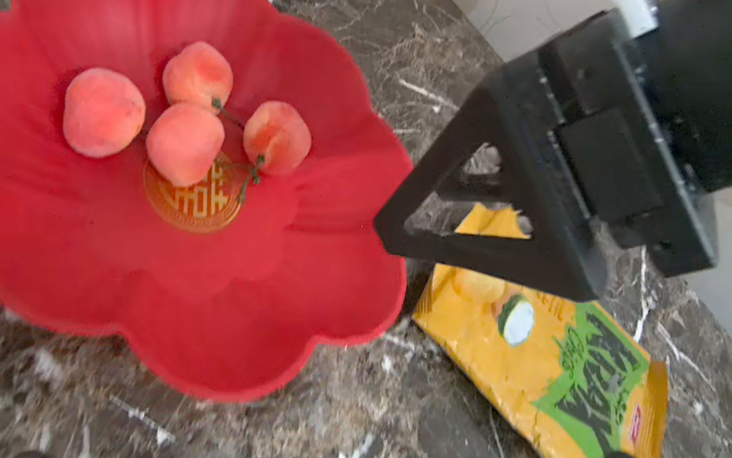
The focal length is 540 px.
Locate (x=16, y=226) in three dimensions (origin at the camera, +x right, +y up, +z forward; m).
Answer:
(-0.149, 0.001, 0.220)

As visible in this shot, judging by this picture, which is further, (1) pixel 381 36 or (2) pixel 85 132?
(1) pixel 381 36

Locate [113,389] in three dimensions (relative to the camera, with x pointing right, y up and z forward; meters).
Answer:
(-0.116, -0.068, 0.247)

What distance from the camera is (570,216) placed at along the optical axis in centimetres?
15.8

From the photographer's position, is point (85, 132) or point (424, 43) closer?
point (85, 132)

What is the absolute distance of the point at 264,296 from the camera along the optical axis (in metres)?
0.30

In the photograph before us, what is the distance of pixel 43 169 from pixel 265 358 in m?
0.14

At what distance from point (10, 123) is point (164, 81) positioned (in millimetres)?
94

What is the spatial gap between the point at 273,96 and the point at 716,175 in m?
0.27

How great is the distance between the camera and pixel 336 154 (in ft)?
1.17

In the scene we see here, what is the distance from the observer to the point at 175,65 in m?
0.31

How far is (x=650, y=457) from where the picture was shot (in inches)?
15.58

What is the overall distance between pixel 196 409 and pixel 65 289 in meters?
0.08

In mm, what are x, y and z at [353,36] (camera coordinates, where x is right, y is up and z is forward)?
(-13, 163, 474)

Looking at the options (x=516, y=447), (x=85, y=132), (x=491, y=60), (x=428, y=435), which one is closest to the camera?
(x=85, y=132)

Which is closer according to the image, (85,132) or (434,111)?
(85,132)

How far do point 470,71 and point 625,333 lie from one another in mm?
266

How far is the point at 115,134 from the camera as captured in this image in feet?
0.89

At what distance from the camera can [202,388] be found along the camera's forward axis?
218mm

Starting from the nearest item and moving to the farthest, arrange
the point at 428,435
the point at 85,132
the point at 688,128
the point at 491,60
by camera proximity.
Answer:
the point at 688,128 < the point at 85,132 < the point at 428,435 < the point at 491,60

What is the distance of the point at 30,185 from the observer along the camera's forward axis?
242 millimetres

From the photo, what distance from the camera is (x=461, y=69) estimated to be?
543mm

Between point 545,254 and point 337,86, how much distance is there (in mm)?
227
